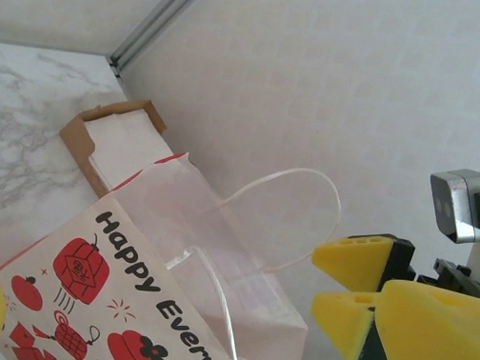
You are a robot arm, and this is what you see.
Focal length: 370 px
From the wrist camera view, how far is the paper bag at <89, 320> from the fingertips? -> 0.234 metres
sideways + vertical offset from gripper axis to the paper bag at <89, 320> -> 0.082 metres to the left and 0.173 metres down
